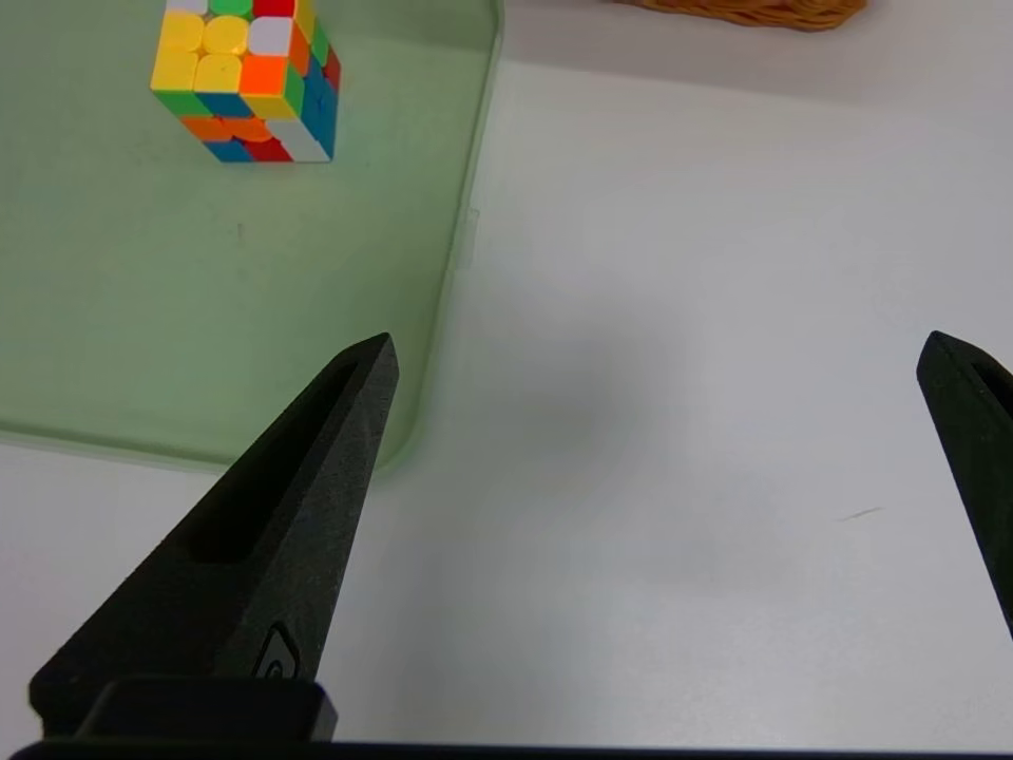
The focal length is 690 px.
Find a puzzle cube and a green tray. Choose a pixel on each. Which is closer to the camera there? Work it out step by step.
Puzzle cube: pixel (246, 80), depth ≈ 28.1 cm
Green tray: pixel (152, 281), depth ≈ 32.0 cm
Depths: 28.1 < 32.0
Closer: puzzle cube
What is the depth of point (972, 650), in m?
0.292
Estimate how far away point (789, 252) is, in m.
0.332
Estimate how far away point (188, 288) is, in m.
0.320
